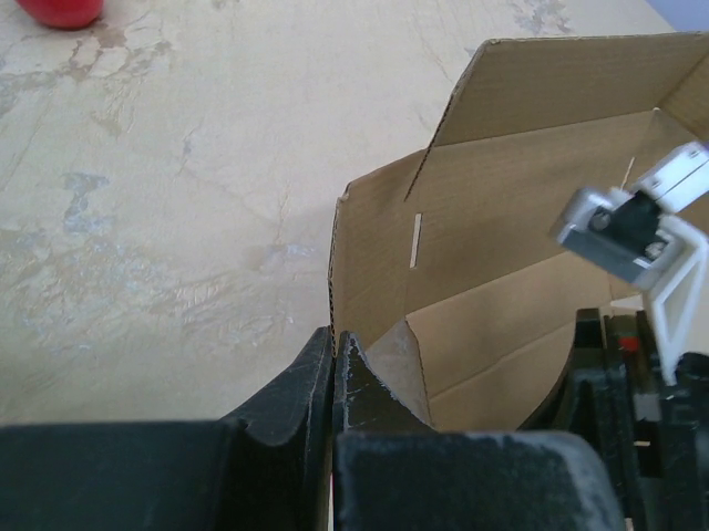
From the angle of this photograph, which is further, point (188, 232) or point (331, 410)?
point (188, 232)

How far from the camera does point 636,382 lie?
143 mm

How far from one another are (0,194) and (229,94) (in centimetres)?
19.7

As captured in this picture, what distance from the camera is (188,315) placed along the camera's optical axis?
299 mm

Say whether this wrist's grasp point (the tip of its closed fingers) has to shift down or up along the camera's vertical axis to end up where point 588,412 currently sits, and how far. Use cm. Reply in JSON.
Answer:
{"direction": "down", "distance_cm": 2.6}

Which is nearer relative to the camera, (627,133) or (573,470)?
(573,470)

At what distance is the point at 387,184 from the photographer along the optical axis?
0.549 feet

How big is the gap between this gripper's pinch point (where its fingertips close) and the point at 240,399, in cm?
16.2

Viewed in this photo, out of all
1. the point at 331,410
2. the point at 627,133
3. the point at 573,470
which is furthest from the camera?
the point at 627,133

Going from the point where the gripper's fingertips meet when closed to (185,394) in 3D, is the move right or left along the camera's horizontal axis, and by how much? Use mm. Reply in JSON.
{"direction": "left", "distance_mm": 105}

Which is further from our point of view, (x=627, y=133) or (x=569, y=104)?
(x=627, y=133)

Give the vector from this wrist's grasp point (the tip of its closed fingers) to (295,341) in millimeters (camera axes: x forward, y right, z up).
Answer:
(156, -39, -26)

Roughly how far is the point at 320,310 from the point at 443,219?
0.135 meters

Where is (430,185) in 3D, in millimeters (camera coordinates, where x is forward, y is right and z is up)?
(193, 31, 37)

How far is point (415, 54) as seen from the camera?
468 millimetres

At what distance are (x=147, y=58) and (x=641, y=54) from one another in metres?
0.398

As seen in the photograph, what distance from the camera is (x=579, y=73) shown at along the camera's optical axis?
18.2 centimetres

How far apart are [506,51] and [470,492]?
0.519 ft

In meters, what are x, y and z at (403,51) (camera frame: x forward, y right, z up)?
(0.466, 0.046, 0.237)

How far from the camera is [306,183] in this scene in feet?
1.201

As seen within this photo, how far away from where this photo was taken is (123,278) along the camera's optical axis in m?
0.302

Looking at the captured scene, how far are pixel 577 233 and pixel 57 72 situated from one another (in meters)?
0.437

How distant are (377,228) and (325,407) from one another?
99mm

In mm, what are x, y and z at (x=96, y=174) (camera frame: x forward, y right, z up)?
(335, -208, 74)

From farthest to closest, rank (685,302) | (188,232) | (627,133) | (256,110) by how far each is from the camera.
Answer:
(256,110) > (188,232) > (627,133) > (685,302)

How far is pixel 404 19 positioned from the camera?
49.4cm

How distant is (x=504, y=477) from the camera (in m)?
0.031
